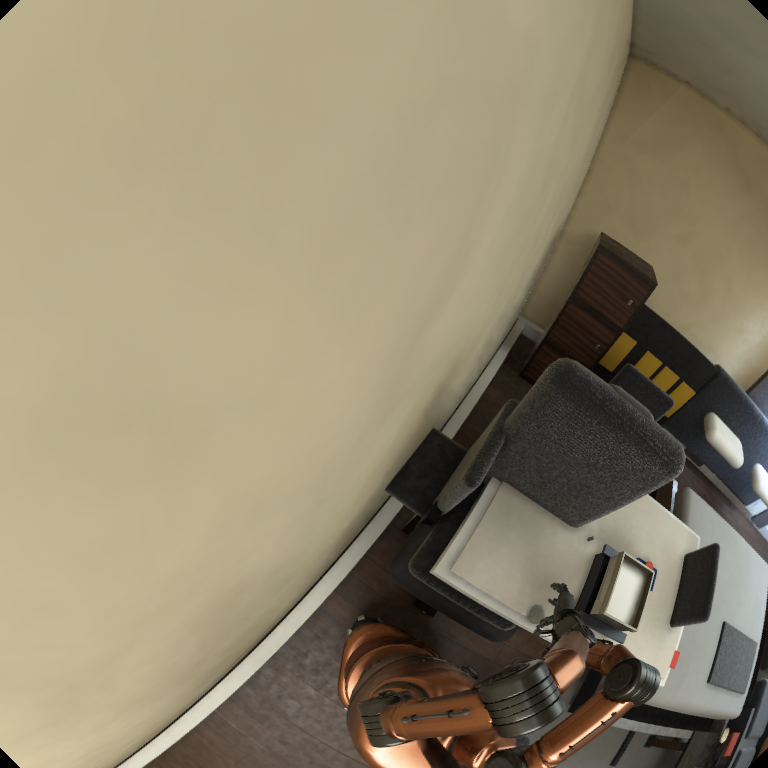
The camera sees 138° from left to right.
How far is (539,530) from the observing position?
0.991 meters

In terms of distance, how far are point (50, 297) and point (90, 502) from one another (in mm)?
110

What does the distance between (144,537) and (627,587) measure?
52.70 inches

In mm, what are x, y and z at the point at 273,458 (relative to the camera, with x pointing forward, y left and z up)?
(269, 99, -67)

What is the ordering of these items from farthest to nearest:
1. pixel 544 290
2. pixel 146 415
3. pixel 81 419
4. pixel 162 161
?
1. pixel 544 290
2. pixel 146 415
3. pixel 81 419
4. pixel 162 161

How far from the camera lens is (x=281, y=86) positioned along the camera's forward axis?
0.081 metres

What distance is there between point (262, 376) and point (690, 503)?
2.532m

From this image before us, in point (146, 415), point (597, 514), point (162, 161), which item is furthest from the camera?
point (597, 514)

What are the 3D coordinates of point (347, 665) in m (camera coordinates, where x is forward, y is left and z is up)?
(0.941, 0.150, -1.154)

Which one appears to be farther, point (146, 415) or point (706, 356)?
point (706, 356)

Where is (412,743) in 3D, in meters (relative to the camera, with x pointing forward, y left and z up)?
(0.403, -0.068, -0.854)

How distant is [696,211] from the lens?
1219 mm

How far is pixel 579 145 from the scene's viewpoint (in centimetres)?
75.2

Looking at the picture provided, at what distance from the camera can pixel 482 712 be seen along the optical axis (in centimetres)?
23.2

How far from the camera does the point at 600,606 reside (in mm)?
707

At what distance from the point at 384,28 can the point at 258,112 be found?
0.277 feet

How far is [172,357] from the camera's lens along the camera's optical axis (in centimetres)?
12.3

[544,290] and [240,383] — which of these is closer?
[240,383]

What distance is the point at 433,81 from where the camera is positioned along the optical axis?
0.446ft

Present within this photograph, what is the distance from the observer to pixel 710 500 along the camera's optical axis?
6.262 ft

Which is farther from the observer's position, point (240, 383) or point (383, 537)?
point (383, 537)

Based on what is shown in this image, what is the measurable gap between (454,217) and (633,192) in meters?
2.419

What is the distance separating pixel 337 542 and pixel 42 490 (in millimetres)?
1135
